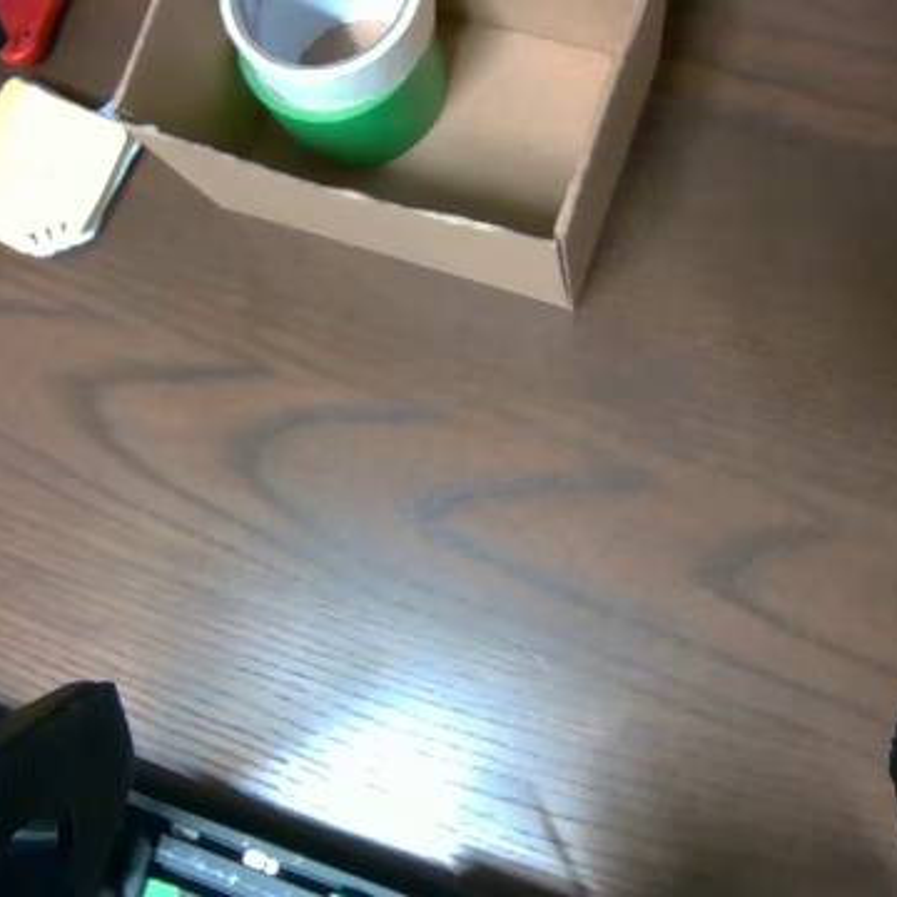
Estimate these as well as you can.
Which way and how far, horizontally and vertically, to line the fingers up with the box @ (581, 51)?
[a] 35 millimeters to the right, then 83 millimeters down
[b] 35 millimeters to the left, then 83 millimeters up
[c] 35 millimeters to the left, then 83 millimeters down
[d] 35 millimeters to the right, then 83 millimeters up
[d] 35 millimeters to the right, then 83 millimeters up
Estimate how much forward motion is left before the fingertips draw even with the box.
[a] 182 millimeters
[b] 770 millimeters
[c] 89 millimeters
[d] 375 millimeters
[d] 375 millimeters
